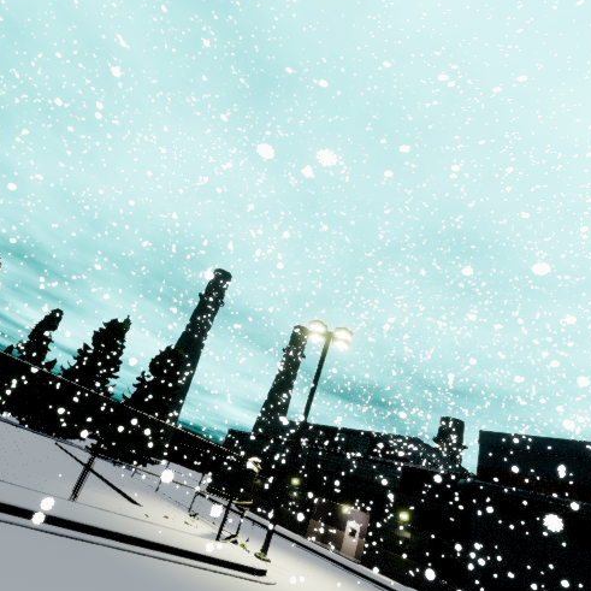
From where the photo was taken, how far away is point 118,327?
40.2m

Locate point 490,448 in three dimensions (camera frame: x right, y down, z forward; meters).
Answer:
(13.22, 10.59, 27.13)

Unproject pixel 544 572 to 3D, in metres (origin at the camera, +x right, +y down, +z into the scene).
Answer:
(13.68, 15.43, 21.89)

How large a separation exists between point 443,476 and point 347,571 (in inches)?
399

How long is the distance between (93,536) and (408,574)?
24.9 meters

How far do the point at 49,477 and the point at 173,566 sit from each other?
25.8 feet

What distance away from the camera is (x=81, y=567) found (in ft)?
22.1

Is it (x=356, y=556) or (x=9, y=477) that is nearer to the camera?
(x=9, y=477)

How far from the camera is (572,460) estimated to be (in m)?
23.9

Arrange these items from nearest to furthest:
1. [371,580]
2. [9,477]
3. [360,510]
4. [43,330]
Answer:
1. [9,477]
2. [371,580]
3. [360,510]
4. [43,330]

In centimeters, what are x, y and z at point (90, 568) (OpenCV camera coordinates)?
(-392, 522, 688)

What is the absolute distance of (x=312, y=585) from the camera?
45.6ft

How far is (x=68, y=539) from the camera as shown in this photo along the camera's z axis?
7989mm

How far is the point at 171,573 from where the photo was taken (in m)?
8.57

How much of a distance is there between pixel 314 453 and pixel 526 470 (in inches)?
719

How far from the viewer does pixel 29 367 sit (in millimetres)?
35617

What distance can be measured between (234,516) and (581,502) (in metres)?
21.9

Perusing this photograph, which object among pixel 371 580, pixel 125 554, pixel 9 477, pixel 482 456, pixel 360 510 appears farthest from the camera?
pixel 360 510

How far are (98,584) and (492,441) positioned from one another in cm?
2735

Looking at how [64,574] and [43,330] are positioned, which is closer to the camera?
[64,574]

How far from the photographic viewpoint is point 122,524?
10187 millimetres

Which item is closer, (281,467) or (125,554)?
(125,554)

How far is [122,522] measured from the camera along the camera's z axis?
33.9 ft
